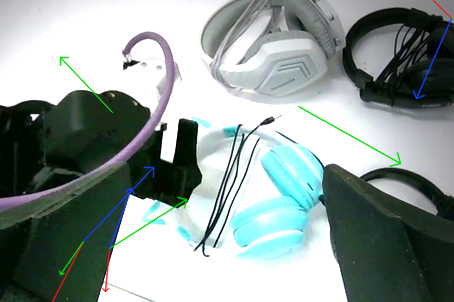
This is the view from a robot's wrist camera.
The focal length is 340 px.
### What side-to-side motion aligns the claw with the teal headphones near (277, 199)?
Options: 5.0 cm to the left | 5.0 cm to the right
5.0 cm to the right

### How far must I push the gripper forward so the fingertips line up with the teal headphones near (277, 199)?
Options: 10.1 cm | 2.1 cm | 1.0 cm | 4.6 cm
10.1 cm

